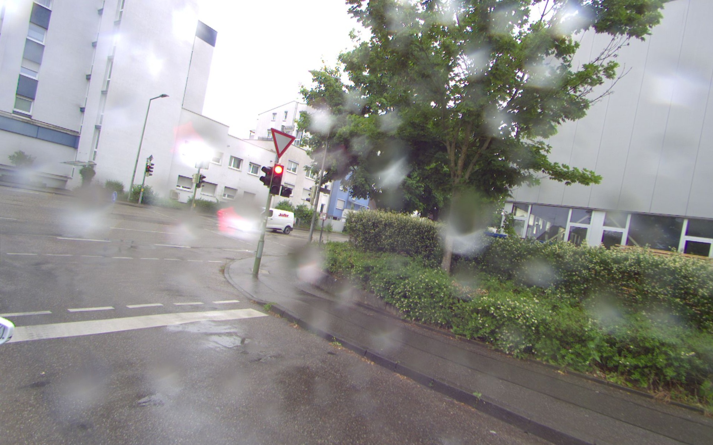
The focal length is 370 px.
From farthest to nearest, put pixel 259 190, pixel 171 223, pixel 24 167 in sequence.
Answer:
pixel 259 190 > pixel 24 167 > pixel 171 223

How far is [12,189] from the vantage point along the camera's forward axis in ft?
75.2

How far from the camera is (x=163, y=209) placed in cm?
3013

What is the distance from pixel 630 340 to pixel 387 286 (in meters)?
4.02

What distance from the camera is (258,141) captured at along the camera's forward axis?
4674cm

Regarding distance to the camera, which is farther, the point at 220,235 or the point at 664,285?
the point at 220,235

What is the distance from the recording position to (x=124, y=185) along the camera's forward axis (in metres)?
31.0

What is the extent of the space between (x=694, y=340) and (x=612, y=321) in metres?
0.99

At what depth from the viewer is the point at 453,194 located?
984cm

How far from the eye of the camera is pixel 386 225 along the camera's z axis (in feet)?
34.0

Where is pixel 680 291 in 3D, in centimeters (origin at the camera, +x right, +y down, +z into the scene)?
(490, 86, 557)

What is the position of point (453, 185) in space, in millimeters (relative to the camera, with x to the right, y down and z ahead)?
(2308, -1087, 8907)

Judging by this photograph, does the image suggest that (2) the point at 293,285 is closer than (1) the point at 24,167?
Yes

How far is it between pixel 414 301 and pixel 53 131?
36742 mm

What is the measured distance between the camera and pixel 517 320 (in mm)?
5581

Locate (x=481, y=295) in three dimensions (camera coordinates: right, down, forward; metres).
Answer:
(2.17, 1.07, 6.44)

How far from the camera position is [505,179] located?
26.1ft

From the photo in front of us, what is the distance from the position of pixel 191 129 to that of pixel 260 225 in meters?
14.8

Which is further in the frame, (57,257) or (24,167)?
(24,167)

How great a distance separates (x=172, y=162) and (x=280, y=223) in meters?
12.7

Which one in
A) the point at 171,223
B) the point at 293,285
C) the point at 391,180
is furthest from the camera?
the point at 171,223

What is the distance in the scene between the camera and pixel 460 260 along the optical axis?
28.6 feet

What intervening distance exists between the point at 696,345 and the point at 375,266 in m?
5.35
